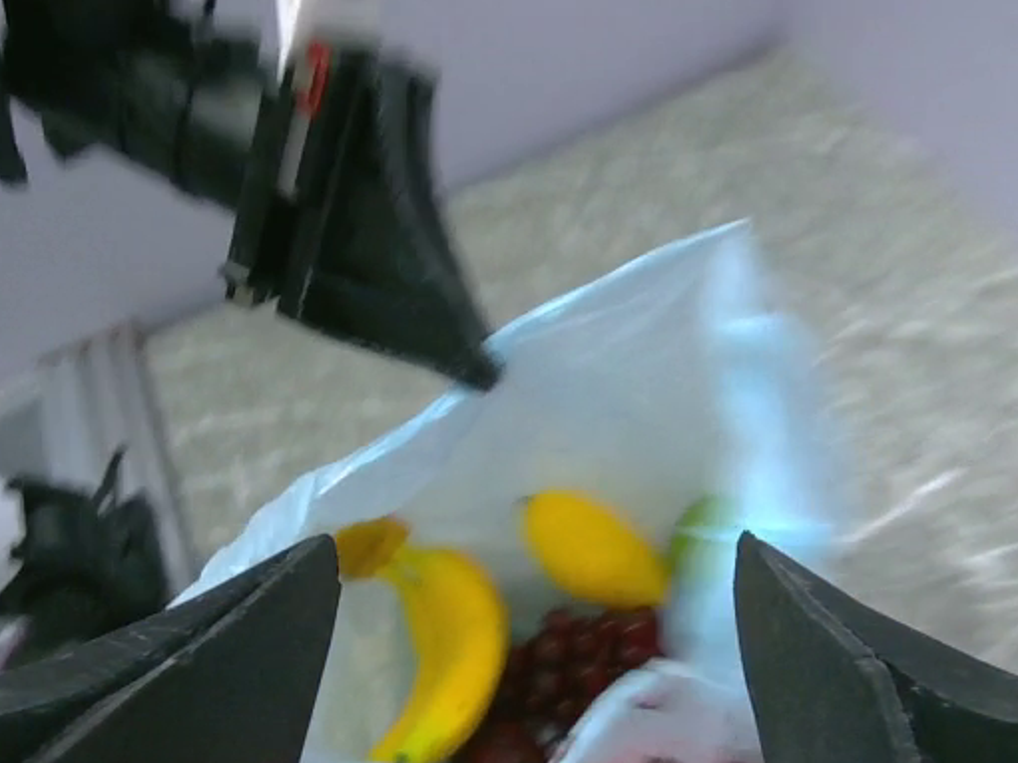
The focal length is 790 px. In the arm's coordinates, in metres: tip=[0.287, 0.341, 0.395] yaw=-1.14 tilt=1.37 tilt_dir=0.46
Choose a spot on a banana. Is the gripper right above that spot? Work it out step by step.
Banana: pixel (453, 606)
Where the gripper would land: (625, 732)
Error right in the image ≈ -0.113 m
Error up in the image ≈ 0.093 m
Image right, in the arm's axes = (cos(yaw), sin(yaw)) = (cos(-1.14), sin(-1.14)) = (0.418, -0.909)
Image up, in the arm's axes = (-sin(yaw), cos(yaw)) = (0.909, 0.418)
Move = error right × image right + error up × image up = -0.113 × (0.418, -0.909) + 0.093 × (0.909, 0.418) = (0.037, 0.142) m
Target = tip + move = (0.287, 0.341) + (0.037, 0.142) = (0.324, 0.483) m
Length of the move = √(0.037² + 0.142²) = 0.147 m
Lined up (within 0.02 m)? 0.147 ≥ 0.02, so no
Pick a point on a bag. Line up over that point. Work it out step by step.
Bag: pixel (656, 391)
Where the gripper would land: (625, 732)
Error right in the image ≈ 0.023 m
Error up in the image ≈ 0.139 m
Image right, in the arm's axes = (cos(yaw), sin(yaw)) = (cos(-1.14), sin(-1.14)) = (0.418, -0.909)
Image up, in the arm's axes = (-sin(yaw), cos(yaw)) = (0.909, 0.418)
Move = error right × image right + error up × image up = 0.023 × (0.418, -0.909) + 0.139 × (0.909, 0.418) = (0.136, 0.037) m
Target = tip + move = (0.287, 0.341) + (0.136, 0.037) = (0.423, 0.378) m
Length of the move = √(0.136² + 0.037²) = 0.141 m
Lined up before the move (within 0.02 m)? 0.141 ≥ 0.02, so no
